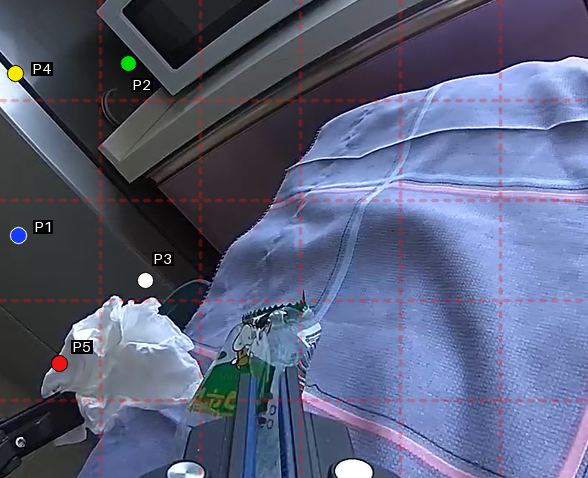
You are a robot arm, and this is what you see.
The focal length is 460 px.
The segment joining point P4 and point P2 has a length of 28.4 centimeters.
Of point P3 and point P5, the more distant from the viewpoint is point P3.
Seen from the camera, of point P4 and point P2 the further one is point P2.
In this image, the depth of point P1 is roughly 74.4 centimeters.
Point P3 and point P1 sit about 27.4 centimeters from each other.
